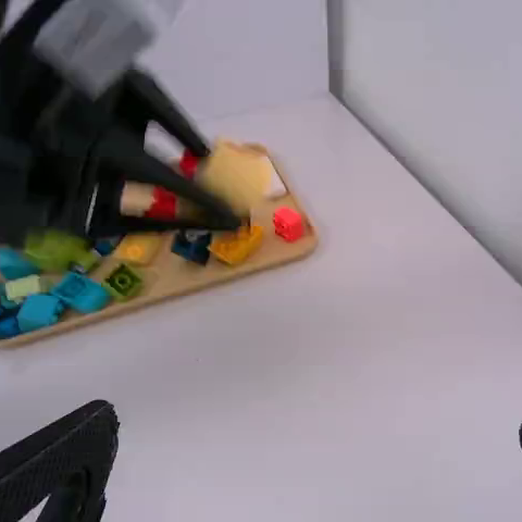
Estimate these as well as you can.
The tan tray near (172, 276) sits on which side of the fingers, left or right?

left

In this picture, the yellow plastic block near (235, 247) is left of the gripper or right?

left

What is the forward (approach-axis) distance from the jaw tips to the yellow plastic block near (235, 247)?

385 millimeters

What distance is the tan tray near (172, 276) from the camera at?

495 millimeters

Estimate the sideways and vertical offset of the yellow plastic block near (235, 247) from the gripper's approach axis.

101 millimeters left; 124 millimeters down

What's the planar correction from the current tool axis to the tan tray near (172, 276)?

174 millimeters left; 155 millimeters down

